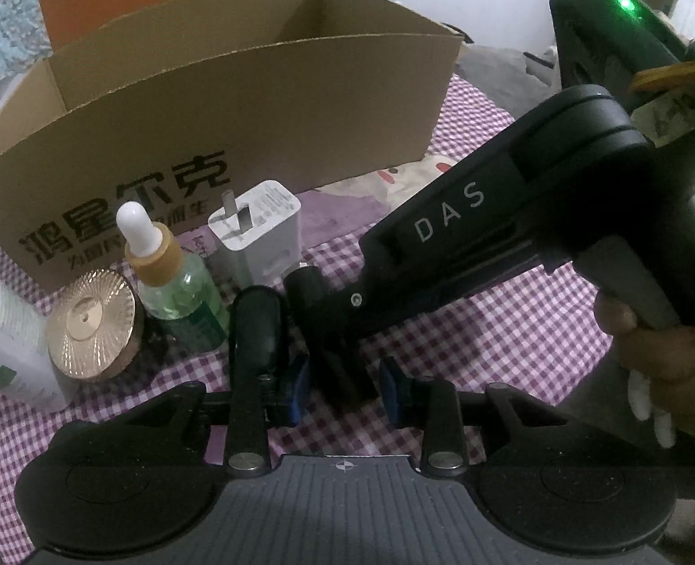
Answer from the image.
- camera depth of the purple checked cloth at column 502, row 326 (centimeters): 18.5
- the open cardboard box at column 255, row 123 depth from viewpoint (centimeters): 15.9
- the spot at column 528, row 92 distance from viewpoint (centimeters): 144.8
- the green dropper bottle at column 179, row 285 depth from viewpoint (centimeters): 11.5
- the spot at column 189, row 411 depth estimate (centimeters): 8.0
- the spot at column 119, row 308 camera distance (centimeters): 12.7
